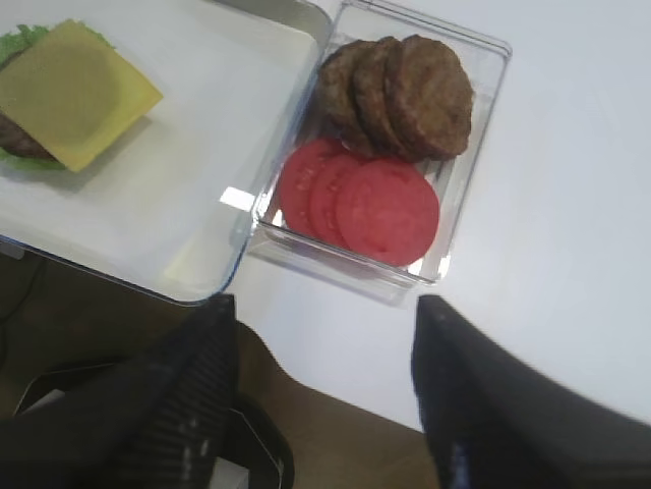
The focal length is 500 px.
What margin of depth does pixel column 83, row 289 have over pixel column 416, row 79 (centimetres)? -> About 77.3cm.
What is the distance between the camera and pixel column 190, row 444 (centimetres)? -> About 8.5cm.
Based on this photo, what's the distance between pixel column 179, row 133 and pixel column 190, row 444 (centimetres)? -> About 33.7cm.
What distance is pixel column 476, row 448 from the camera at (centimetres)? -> About 7.9cm.
